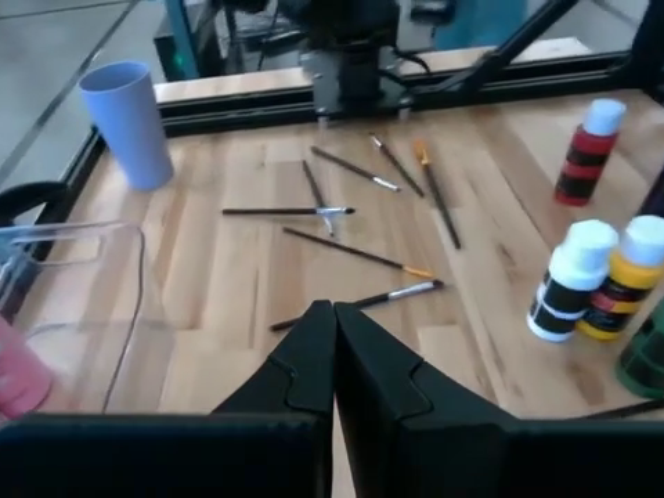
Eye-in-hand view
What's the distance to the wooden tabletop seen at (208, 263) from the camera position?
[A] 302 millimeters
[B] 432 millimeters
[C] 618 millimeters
[B] 432 millimeters

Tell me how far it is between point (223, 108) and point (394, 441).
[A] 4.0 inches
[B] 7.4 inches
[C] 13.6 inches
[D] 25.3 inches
[D] 25.3 inches

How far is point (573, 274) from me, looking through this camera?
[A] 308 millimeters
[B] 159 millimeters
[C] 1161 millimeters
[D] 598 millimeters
[A] 308 millimeters

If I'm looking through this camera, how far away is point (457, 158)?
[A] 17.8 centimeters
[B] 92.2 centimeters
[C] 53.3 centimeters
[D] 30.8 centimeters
[C] 53.3 centimeters

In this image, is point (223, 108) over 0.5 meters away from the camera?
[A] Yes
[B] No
[A] Yes

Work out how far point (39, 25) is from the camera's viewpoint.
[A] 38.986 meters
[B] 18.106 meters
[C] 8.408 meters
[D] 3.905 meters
[D] 3.905 meters

